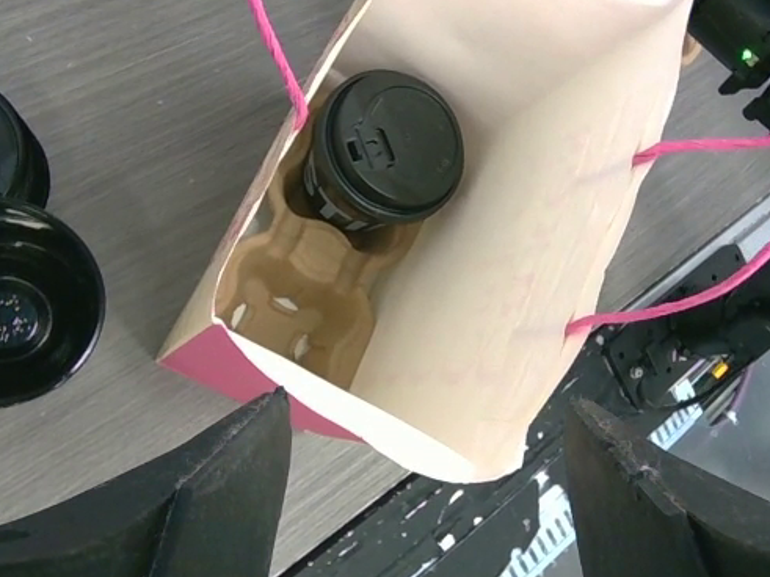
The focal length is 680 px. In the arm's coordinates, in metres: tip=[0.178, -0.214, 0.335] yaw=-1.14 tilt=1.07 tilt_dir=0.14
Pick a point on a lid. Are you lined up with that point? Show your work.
Lid: at (388, 124)
Spot straight below the gripper: (197, 411)
Offset right in the image ~ 0.078 m
Offset up in the image ~ 0.159 m
Image right, in the arm's axes = (cos(yaw), sin(yaw)) = (cos(-1.14), sin(-1.14)) = (0.418, -0.909)
Image up, in the arm's axes = (-sin(yaw), cos(yaw)) = (0.909, 0.418)
Move = offset right * image right + offset up * image up = 0.078 * (0.418, -0.909) + 0.159 * (0.909, 0.418) = (0.177, -0.004) m
Goal = tip + move = (0.178, -0.214) + (0.177, -0.004) = (0.355, -0.218) m
Distance to move = sqrt(0.177**2 + (-0.004)**2) = 0.177 m
Lined up (within 0.02 m)? 0.177 >= 0.02, so no
